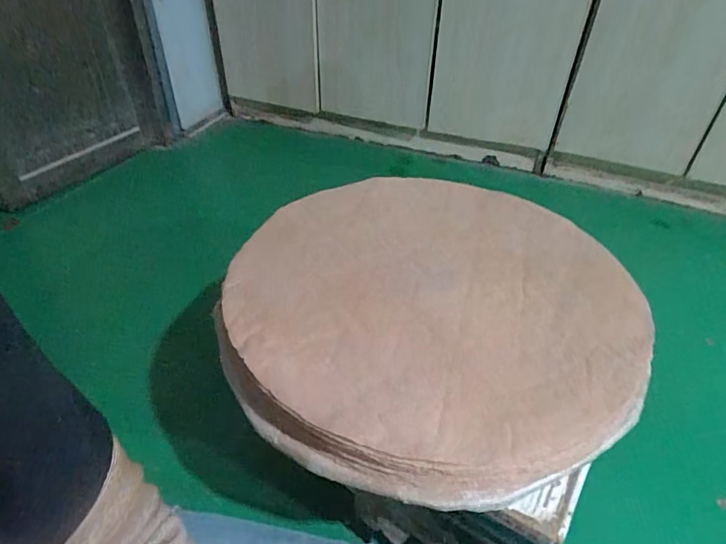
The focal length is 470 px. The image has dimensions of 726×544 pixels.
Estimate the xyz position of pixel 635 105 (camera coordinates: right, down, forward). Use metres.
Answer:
(0.735, -0.449, 1.321)

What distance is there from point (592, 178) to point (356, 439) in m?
1.209

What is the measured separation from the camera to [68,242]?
48.04 inches

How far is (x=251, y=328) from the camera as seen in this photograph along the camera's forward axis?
0.571m

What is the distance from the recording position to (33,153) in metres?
1.146

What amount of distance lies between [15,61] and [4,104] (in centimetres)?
10.4

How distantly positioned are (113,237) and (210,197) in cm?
28.9

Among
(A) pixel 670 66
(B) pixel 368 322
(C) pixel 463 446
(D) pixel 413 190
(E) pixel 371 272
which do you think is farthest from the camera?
(A) pixel 670 66

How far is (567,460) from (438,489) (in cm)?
13.9

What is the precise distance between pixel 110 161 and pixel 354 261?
0.936m

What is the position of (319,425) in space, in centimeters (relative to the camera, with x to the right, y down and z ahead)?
(-4.5, 15.6, 48.0)

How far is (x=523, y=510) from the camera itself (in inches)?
19.45

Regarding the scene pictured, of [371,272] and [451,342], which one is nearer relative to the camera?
[451,342]

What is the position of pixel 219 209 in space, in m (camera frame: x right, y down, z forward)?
(-0.413, -0.180, 1.348)

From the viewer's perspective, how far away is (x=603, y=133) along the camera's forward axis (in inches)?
55.17

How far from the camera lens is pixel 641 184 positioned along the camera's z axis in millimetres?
1351

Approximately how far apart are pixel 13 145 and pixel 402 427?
3.857 feet

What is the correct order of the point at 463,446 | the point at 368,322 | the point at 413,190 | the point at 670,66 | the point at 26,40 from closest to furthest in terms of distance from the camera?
1. the point at 463,446
2. the point at 368,322
3. the point at 413,190
4. the point at 26,40
5. the point at 670,66

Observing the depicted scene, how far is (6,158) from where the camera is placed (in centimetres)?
110.4

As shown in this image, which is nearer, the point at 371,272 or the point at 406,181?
the point at 371,272

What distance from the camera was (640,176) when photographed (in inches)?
52.80

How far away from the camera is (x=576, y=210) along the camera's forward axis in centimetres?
142.2

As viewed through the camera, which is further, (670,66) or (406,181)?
(670,66)
